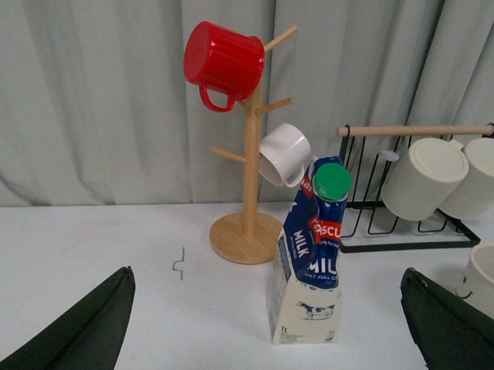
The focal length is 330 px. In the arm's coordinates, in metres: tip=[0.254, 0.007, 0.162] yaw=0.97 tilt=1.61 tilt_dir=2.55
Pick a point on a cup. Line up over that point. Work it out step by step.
Cup: pixel (224, 61)
Where the gripper would land: below the image
Gap right in the image ≈ -0.018 m
Gap up in the image ≈ 0.281 m
Image right, in the arm's axes = (cos(yaw), sin(yaw)) = (cos(0.97), sin(0.97)) = (0.565, 0.825)
Image up, in the arm's axes = (-sin(yaw), cos(yaw)) = (-0.825, 0.565)
Move = gap right · image right + gap up · image up = -0.018 · (0.565, 0.825) + 0.281 · (-0.825, 0.565) = (-0.242, 0.144) m
Goal = tip + move = (0.254, 0.007) + (-0.242, 0.144) = (0.012, 0.151) m
Distance to move = √((-0.242)² + 0.144²) = 0.282 m
Already lined up (within 0.02 m)? 0.282 ≥ 0.02, so no
